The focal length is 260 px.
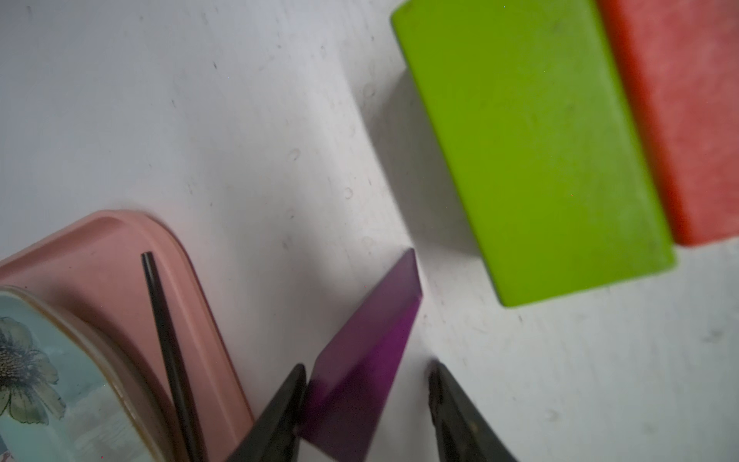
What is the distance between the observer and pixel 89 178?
0.138 meters

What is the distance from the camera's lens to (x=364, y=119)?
84 mm

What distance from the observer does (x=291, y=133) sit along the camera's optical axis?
3.69 inches

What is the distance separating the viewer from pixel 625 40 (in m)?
0.040

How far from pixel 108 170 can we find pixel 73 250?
2.33 inches

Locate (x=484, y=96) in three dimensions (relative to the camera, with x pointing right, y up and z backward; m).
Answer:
(0.021, 0.022, -0.047)

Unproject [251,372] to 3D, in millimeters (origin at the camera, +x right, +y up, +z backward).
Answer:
(-58, -69, -130)

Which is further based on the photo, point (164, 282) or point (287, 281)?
point (164, 282)

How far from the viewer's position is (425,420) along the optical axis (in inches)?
4.05

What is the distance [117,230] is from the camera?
0.134 metres

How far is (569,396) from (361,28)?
126 mm

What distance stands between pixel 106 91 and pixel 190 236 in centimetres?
7.3

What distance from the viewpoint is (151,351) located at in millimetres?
149

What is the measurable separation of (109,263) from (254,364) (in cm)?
9.9

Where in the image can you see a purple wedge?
[368, 332]

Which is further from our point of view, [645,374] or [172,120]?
[172,120]

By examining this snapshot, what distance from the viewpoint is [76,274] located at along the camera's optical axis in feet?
0.513

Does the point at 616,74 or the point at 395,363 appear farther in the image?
the point at 395,363
